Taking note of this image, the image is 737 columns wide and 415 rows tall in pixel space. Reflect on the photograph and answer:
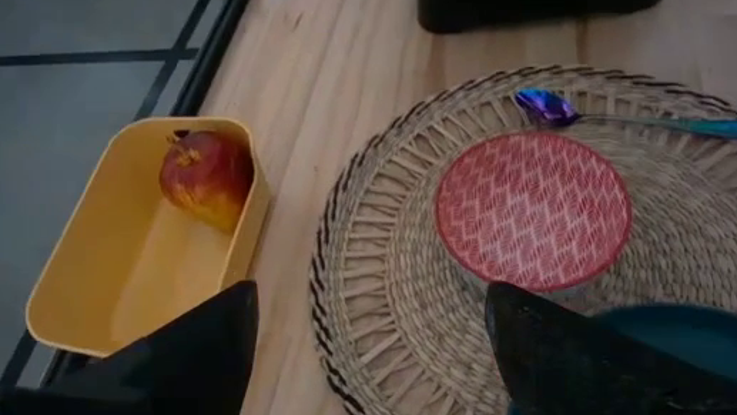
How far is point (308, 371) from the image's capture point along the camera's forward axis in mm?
338

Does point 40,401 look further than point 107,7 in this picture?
No

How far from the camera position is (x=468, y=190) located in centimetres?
32.2

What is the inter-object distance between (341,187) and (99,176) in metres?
0.209

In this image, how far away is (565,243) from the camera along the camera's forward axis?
288mm

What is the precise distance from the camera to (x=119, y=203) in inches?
15.75

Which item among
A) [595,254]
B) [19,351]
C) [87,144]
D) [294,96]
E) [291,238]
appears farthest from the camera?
[87,144]

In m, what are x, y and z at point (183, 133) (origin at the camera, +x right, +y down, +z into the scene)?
(-0.164, -0.065, 0.399)

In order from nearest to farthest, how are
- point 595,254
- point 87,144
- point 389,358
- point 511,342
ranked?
point 511,342
point 595,254
point 389,358
point 87,144

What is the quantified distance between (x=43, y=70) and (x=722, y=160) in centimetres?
267.9

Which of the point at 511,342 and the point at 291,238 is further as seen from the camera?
the point at 291,238

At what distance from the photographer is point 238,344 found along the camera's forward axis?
0.087 m

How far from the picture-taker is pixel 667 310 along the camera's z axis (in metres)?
0.285

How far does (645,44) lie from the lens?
0.436m

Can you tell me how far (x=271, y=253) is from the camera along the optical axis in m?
0.398

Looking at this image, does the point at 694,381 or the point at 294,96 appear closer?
the point at 694,381

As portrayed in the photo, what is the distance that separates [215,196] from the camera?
0.358m

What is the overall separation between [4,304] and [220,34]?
153.8 centimetres

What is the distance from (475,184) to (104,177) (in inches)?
12.15

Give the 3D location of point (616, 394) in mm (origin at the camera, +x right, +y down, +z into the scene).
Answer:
(35, 27, 67)

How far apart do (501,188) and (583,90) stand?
0.167 metres

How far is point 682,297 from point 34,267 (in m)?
1.876

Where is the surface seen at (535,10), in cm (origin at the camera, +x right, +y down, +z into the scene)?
(16.1, -19.0, 46.4)
